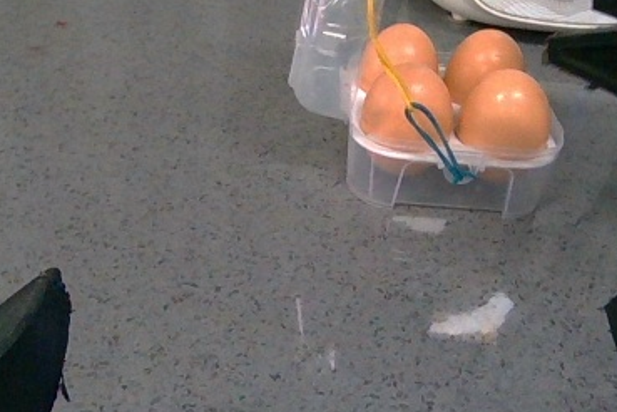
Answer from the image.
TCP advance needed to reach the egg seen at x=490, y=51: 0.239 metres.
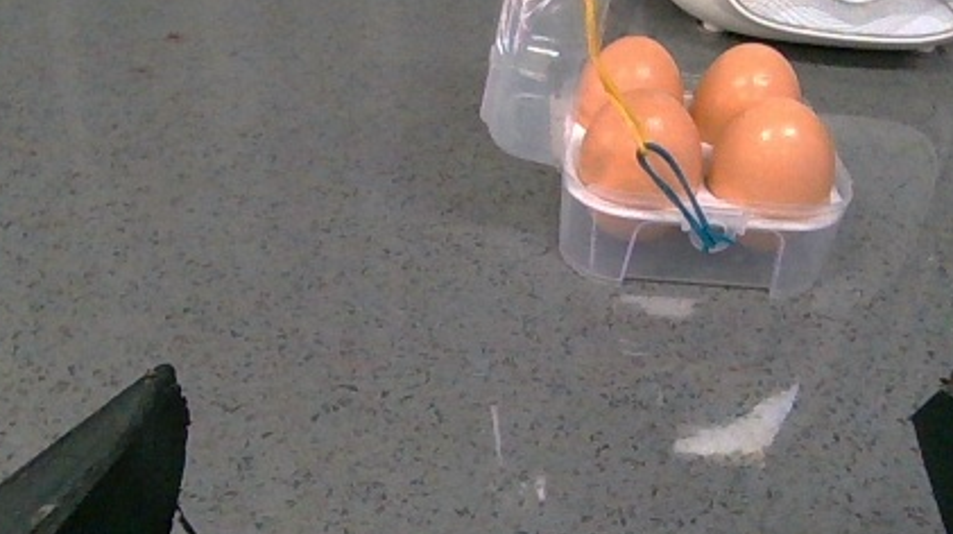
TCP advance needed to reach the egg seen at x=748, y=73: 0.241 metres.
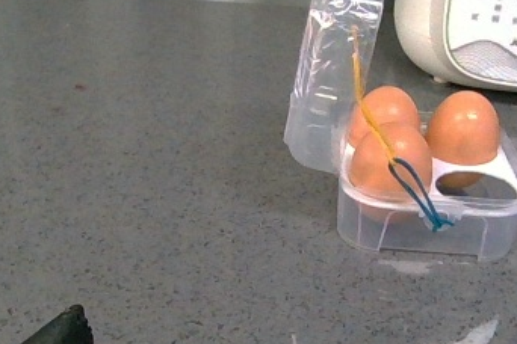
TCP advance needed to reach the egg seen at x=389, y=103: 0.240 metres.
